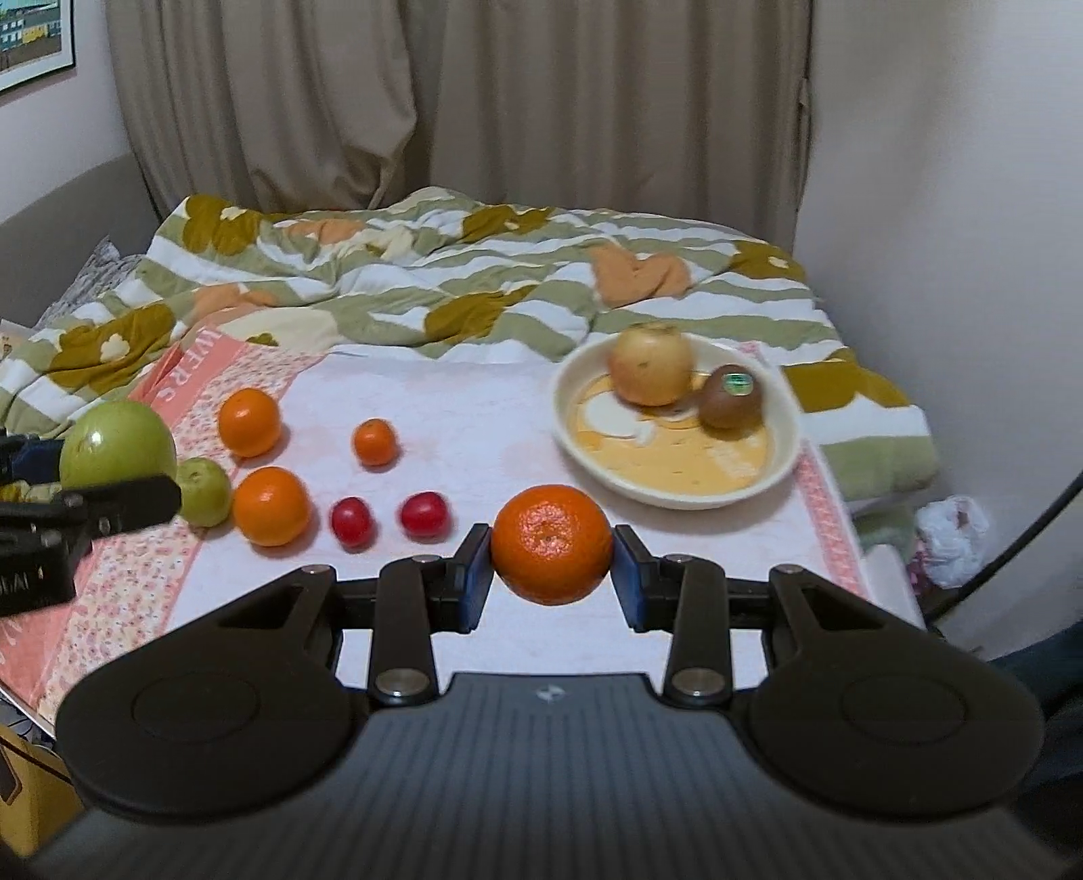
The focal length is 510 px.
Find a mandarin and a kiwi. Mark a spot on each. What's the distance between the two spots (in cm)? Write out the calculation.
Mandarin: pixel (550, 548), depth ~ 12.6 cm
Kiwi: pixel (731, 395), depth ~ 37.1 cm
Offset across the image ~ 14.9 cm
Depth offset = 37.1 - 12.6 = 24.5 cm
Total distance = sqrt(offset across the image**2 + depth offset**2) = sqrt(14.9**2 + 24.5**2) = 28.7 cm
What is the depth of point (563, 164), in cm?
136.7
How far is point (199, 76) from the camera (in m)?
1.01
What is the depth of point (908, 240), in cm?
77.2
